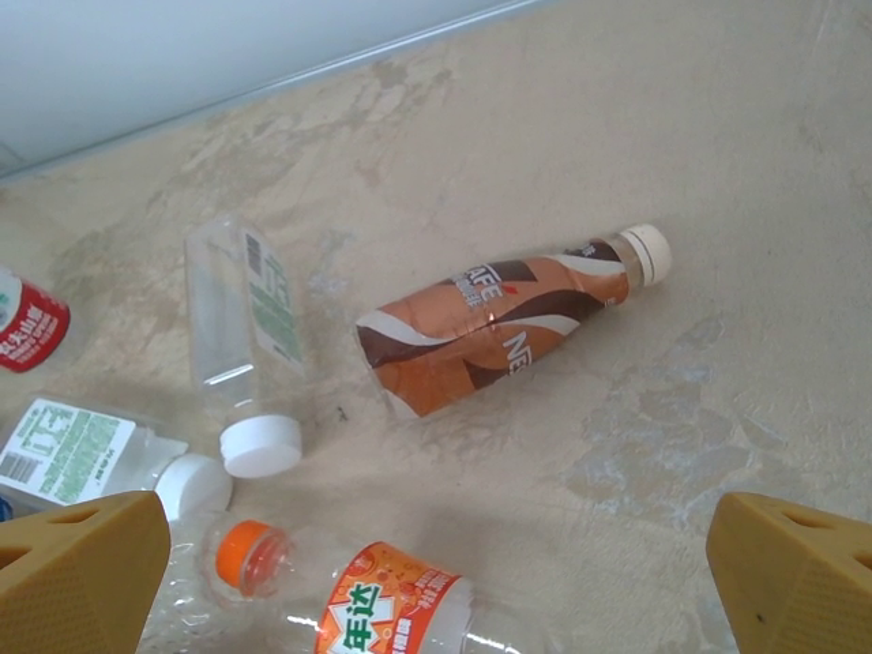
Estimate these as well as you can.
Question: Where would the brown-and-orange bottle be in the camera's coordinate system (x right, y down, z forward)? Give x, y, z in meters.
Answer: (0.004, 0.009, 0.250)

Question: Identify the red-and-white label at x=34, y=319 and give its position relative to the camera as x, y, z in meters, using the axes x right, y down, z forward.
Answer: (-0.277, -0.003, 0.370)

